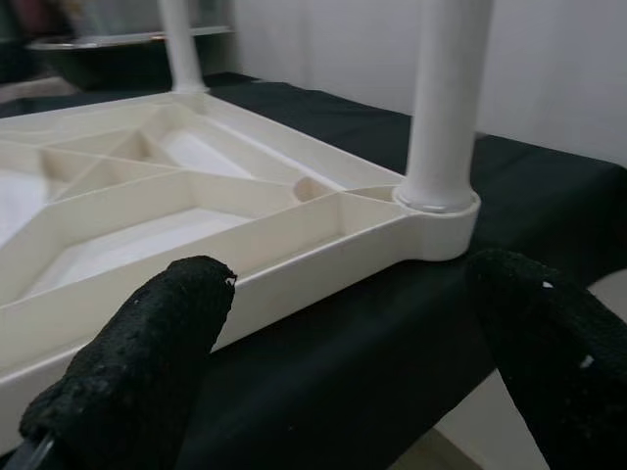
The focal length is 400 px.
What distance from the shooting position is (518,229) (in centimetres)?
29.7

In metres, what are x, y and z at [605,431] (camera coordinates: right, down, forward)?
(0.042, 0.028, 0.060)

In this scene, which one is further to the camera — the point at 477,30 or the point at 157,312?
the point at 477,30

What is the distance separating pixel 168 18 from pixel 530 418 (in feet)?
1.962

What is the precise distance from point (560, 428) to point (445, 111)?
0.656 ft

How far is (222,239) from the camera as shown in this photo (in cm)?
24.0

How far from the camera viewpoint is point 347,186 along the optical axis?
1.111 ft

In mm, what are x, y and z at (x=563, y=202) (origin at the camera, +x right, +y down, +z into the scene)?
(208, -33, 346)

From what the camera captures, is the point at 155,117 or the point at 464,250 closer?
the point at 464,250

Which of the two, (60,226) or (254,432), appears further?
(60,226)

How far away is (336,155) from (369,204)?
9.1 cm

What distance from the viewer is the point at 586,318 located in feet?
0.218

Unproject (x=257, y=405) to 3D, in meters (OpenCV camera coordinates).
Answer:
(-0.027, 0.072, 0.176)

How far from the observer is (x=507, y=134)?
494 mm

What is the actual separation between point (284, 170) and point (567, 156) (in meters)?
0.308

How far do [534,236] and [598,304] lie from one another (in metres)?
0.257

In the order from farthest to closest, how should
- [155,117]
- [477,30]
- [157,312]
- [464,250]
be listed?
1. [155,117]
2. [464,250]
3. [477,30]
4. [157,312]

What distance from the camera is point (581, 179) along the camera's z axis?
0.383m

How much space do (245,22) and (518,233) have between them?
0.768 metres

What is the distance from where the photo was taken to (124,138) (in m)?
0.406

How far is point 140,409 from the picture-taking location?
6.1 centimetres

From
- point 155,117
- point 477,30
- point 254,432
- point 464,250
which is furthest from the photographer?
point 155,117

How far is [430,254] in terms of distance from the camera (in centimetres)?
26.5
